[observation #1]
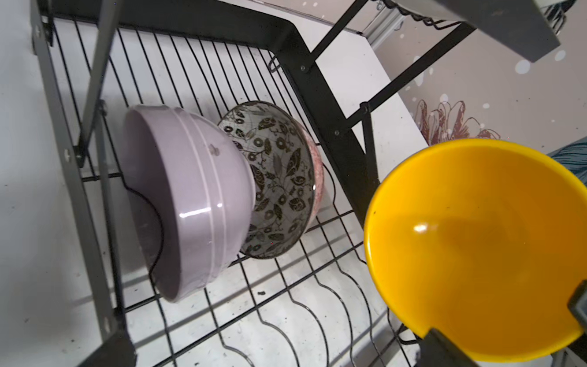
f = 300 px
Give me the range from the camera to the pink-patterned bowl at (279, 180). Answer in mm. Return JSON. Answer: {"result_mm": 279}
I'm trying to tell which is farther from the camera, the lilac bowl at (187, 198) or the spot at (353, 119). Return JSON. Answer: {"result": "spot at (353, 119)"}
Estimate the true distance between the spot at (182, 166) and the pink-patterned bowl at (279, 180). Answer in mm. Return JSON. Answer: {"result_mm": 144}
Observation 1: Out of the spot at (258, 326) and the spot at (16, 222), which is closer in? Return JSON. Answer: {"result": "spot at (16, 222)"}
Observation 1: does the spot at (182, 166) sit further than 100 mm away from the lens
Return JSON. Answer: {"result": true}
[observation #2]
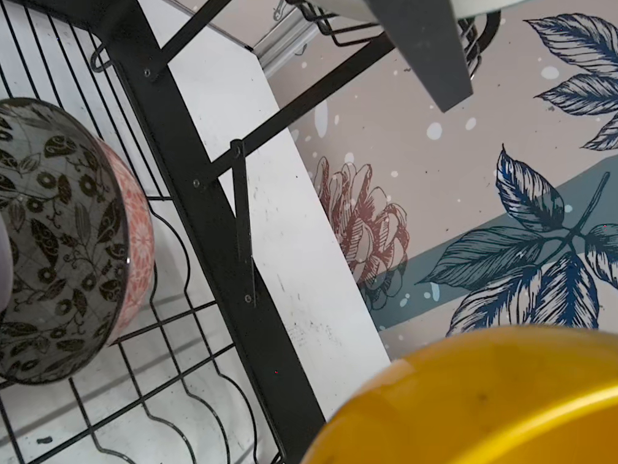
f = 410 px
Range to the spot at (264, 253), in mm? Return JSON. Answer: {"result_mm": 475}
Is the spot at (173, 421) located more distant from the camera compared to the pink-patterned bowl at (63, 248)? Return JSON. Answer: {"result": true}
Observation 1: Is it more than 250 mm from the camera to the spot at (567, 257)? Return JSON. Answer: {"result": false}
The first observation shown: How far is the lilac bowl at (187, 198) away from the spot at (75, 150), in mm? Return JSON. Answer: {"result_mm": 78}
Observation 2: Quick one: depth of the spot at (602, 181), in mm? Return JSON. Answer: {"result_mm": 576}
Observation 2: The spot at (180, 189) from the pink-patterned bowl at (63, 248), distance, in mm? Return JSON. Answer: {"result_mm": 132}
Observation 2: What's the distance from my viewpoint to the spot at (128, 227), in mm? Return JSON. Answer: {"result_mm": 159}
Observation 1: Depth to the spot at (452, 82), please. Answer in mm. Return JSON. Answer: {"result_mm": 667}
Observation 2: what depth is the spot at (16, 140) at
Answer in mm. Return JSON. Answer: {"result_mm": 193}
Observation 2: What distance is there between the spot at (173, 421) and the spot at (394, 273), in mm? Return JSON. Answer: {"result_mm": 502}
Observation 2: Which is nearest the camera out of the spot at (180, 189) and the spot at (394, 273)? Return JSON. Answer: {"result": "spot at (180, 189)"}
